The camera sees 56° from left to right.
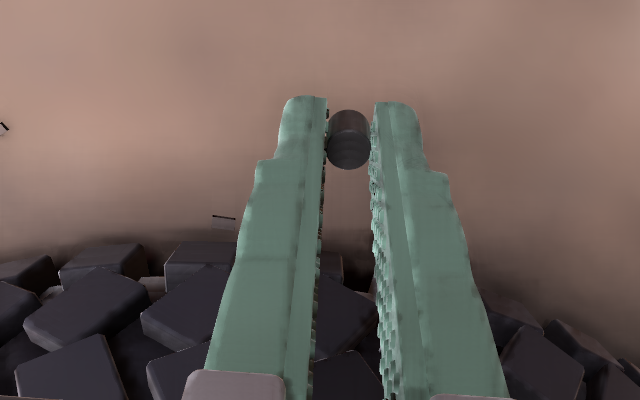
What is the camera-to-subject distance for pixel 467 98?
0.198 metres

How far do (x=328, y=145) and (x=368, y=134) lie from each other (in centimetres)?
1.1

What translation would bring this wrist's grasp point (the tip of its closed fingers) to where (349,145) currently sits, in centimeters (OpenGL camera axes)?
(0.0, -0.6, 1.0)

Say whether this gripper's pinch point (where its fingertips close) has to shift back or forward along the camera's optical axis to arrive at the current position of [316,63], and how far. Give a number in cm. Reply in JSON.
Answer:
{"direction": "forward", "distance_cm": 2.7}

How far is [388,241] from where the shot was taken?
0.109 metres

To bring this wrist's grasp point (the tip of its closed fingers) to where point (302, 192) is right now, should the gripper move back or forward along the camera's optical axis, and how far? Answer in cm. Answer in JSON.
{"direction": "back", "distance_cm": 4.8}

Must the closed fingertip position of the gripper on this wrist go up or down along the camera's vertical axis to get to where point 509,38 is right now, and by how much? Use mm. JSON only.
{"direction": "up", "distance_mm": 30}

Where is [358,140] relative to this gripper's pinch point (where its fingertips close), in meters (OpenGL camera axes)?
(0.002, -0.005, 0.010)

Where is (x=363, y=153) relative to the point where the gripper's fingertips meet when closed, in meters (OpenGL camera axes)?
(0.003, -0.008, 0.008)

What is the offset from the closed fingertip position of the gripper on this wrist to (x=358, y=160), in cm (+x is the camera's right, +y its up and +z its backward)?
(0.2, -1.0, 0.7)

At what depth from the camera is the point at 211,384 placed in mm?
75

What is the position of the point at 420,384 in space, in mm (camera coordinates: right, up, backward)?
(13, -25, -81)

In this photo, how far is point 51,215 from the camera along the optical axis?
0.230 m

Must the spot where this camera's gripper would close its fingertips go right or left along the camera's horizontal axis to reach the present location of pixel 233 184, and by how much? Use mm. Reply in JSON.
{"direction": "left", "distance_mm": 39}

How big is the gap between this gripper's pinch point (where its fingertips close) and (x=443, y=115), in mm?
49

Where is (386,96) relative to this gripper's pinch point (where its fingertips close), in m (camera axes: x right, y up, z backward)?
(0.014, 0.014, -0.032)

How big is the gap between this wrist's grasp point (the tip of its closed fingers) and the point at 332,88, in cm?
3.6

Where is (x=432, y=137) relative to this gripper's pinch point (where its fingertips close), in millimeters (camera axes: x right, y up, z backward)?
(30, 1, -40)

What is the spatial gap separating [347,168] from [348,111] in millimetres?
16
